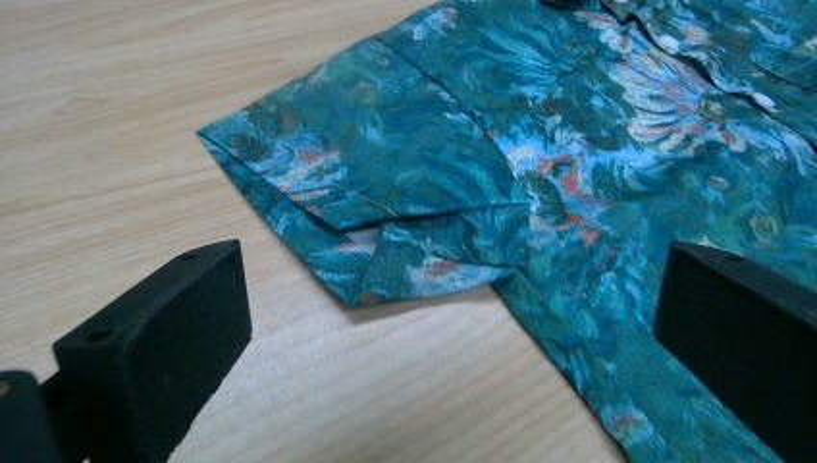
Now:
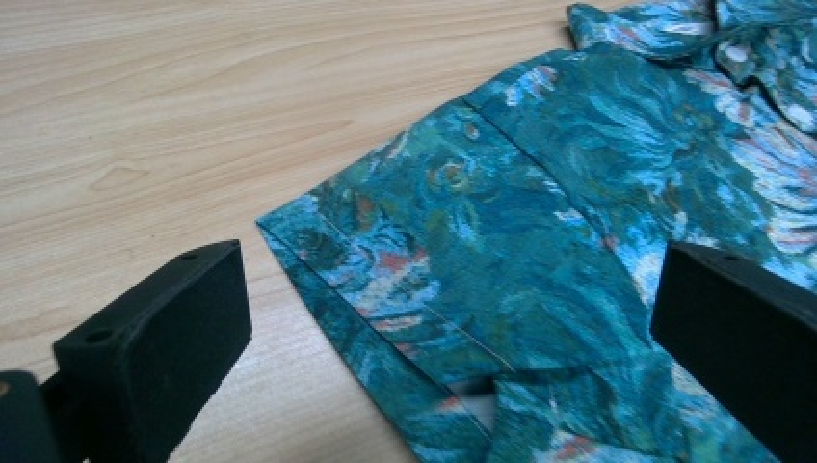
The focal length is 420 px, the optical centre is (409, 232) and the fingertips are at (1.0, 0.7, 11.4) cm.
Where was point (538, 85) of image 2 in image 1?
[441, 23]
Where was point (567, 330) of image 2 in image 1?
[444, 191]
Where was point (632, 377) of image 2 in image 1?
[495, 222]
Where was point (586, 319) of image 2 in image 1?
[461, 183]
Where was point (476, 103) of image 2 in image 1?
[387, 39]
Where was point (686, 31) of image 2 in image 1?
out of view
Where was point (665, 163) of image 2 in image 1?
[550, 81]
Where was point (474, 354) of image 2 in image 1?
[366, 206]
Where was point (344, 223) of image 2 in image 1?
[270, 130]
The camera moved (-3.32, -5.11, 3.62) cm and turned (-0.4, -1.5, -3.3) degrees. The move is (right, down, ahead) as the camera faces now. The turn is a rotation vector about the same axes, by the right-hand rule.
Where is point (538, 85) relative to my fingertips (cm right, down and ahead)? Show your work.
Match in image 1: (441, 23)
Lens distortion: small
With the camera's turn undone = (441, 23) rotated by (0.4, 1.5, 3.3) degrees = (464, 21)
Shift in x = 464 − 538 = -74 px
Pixels from centre = 464 − 409 = 55 px
Depth = (focal length × move right − pixels from centre × move ahead) ÷ shift = (420 × (-3.32) − 55 × 3.62) ÷ (-74) = (-1394.4 − 199.1) ÷ (-74) = -1593.5 ÷ (-74) = 21.5 cm
Right of the camera = (x − centre x) × depth ÷ focal length = (538 − 409) × 21.5 ÷ 420 = 6.6 cm
Down from the camera = (y − centre y) × depth ÷ focal length = (85 − 232) × 21.5 ÷ 420 = -7.5 cm
Offset = (right, down, depth) − fingertips = (6.6, -7.5, 21.5) − (1.0, 0.7, 11.4) = (5.6, -8.2, 10.1) cm
Is that point where the fingertips would close? no
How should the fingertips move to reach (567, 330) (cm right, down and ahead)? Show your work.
Match in image 1: (444, 191)
Lens distortion: small
With the camera's turn undone = (444, 191) rotated by (0.4, 1.5, 3.3) degrees = (458, 190)
Shift in y = 190 − 330 = -140 px
Pixels from centre = 190 − 232 = -42 px
Depth = (focal length × move down − pixels from centre × move ahead) ÷ shift = (420 × (-5.11) − (-42) × 3.62) ÷ (-140) = (-2146.2 − (-152.04)) ÷ (-140) = -1994.16 ÷ (-140) = 14.2 cm
Right of the camera = (x − centre x) × depth ÷ focal length = (567 − 409) × 14.2 ÷ 420 = 5.3 cm
Down from the camera = (y − centre y) × depth ÷ focal length = (330 − 232) × 14.2 ÷ 420 = 3.3 cm
Offset = (right, down, depth) − fingertips = (5.3, 3.3, 14.2) − (1.0, 0.7, 11.4) = (4.3, 2.6, 2.8) cm
Is that point where the fingertips would close? no
